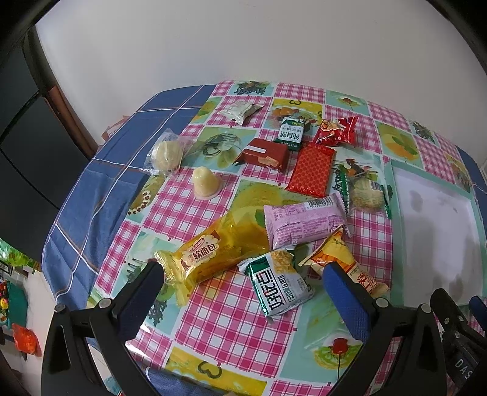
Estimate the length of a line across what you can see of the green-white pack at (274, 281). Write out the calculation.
True size ≈ 4.5 cm
Endpoints: (255, 292), (295, 270)
Size in the image = √((295 - 255)² + (292 - 270)²) = 46 px
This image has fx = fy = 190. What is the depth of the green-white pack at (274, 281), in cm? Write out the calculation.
Distance from the camera = focal length · true size / size in the image = 190 · 4.5 / 46 = 18.6 cm
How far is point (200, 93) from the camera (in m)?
0.481
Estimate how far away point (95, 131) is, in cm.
89.6
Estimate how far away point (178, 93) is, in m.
0.516
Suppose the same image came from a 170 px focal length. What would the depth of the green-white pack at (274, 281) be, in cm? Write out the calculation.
Distance from the camera = focal length · true size / size in the image = 170 · 4.5 / 46 = 16.6 cm
